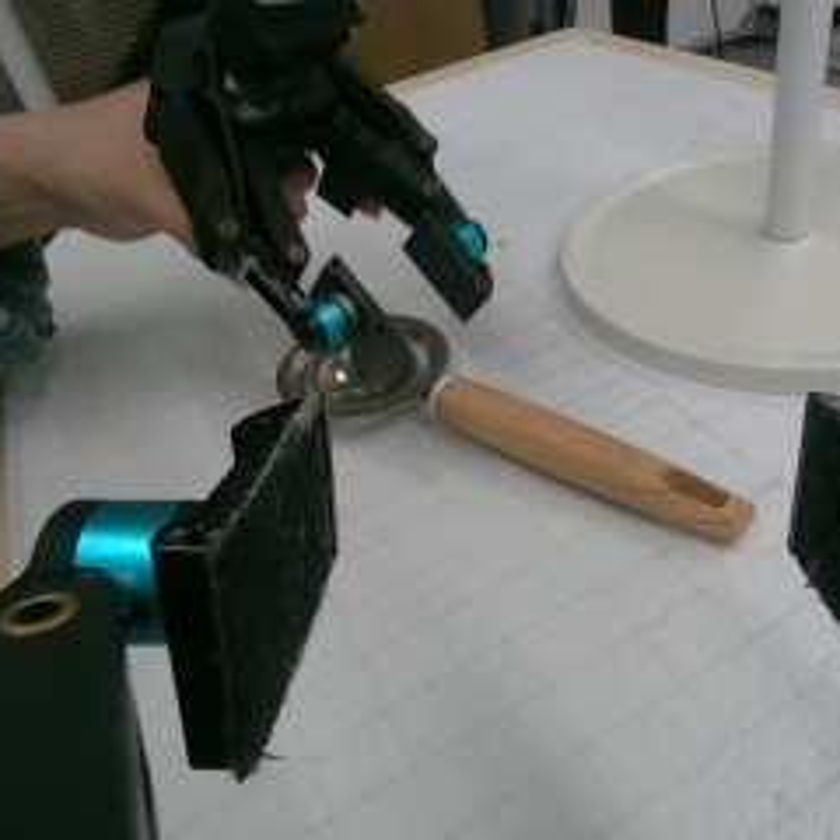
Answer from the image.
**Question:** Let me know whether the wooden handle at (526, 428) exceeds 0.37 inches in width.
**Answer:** yes

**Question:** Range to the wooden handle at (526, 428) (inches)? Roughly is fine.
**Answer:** 10

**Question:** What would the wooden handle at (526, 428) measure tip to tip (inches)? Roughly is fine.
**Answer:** 5

